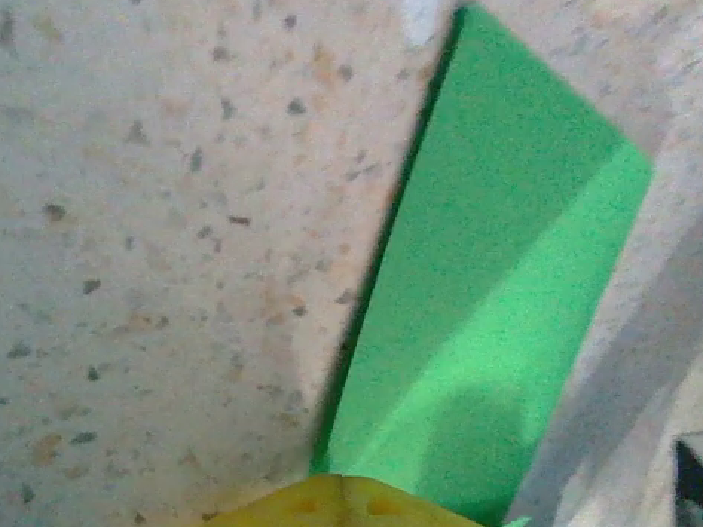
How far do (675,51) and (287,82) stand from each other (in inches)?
4.74

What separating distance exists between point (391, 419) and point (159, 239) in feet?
0.18

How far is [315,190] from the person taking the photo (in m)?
0.08

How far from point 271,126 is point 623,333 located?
0.16m

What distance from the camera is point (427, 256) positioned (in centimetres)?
9.8

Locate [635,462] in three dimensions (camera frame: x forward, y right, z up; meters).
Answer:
(0.275, 0.136, -0.096)

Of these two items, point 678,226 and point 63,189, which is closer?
point 63,189

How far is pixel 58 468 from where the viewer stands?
0.204 ft

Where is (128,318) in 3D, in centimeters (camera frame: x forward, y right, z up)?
(6.3, -2.5, -0.6)

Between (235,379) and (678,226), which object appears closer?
(235,379)

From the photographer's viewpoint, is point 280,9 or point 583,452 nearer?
point 280,9

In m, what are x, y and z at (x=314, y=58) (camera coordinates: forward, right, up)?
(0.070, -0.004, 0.024)

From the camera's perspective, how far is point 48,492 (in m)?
0.06

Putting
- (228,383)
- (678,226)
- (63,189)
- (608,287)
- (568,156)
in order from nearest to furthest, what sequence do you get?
(63,189)
(228,383)
(568,156)
(608,287)
(678,226)

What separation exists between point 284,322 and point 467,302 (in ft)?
0.15

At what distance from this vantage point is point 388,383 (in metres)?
0.10

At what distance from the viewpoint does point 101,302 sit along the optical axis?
0.06 meters

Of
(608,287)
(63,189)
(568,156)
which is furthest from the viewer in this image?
(608,287)

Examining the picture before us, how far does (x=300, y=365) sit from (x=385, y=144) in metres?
0.03

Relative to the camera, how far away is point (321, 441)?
0.311 feet

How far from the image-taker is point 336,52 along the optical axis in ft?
0.24

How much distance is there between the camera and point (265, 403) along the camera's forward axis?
0.08 meters
